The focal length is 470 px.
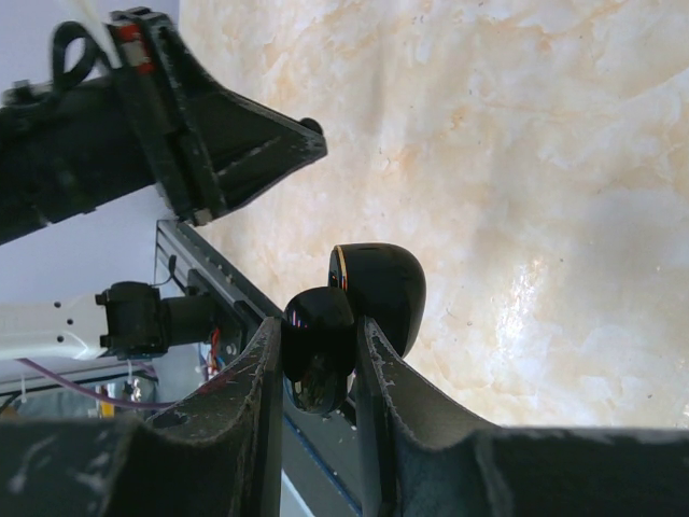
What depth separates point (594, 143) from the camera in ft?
0.706

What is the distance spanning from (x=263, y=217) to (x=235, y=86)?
0.548 feet

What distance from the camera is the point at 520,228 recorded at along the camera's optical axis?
9.79 inches

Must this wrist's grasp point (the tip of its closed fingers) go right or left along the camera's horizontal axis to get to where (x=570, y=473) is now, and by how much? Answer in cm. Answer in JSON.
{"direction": "right", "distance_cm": 2.2}

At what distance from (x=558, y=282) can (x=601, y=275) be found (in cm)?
2.2

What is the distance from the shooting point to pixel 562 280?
23.1 centimetres

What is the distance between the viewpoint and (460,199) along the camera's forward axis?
281 millimetres

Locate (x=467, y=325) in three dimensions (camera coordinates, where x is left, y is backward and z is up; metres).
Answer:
(-0.074, -0.280, -0.040)

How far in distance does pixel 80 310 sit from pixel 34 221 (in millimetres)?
318

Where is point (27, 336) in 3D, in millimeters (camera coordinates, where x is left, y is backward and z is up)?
(310, -445, -76)

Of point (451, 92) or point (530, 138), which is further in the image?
point (451, 92)

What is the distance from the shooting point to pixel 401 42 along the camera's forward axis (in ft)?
1.033

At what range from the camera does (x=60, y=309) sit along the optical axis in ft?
1.557

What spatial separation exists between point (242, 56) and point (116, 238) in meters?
0.455

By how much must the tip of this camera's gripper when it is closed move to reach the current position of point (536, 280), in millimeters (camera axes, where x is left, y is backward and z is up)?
(-106, -94, 10)

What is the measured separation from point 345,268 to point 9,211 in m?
0.155

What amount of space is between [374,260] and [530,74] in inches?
5.89

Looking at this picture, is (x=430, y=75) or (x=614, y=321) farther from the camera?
(x=430, y=75)

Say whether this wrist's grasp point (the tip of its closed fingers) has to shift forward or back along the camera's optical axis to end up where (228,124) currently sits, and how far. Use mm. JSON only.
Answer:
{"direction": "forward", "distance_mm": 91}

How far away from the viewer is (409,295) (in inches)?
6.33

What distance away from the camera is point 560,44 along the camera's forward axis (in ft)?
0.741

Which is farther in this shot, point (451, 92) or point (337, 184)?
point (337, 184)

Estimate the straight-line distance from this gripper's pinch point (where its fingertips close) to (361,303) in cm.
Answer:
1.4

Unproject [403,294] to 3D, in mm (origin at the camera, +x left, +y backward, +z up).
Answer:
(-20, -159, -12)

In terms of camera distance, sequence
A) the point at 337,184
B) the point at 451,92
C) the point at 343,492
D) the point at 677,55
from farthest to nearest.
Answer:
the point at 337,184
the point at 451,92
the point at 677,55
the point at 343,492

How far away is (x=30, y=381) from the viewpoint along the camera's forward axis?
799 millimetres

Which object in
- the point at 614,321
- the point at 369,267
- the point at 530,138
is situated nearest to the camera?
the point at 369,267
